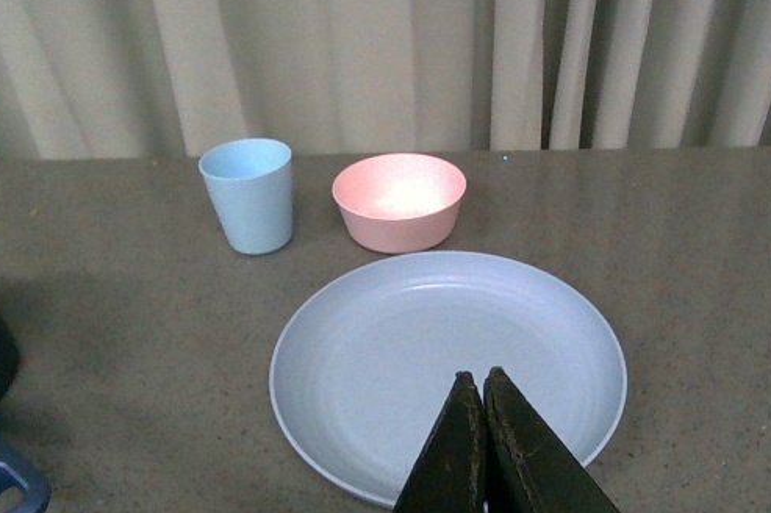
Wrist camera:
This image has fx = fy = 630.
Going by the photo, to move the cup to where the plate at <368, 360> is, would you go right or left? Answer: right
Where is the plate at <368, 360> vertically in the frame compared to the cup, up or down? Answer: down
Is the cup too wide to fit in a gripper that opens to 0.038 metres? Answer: yes
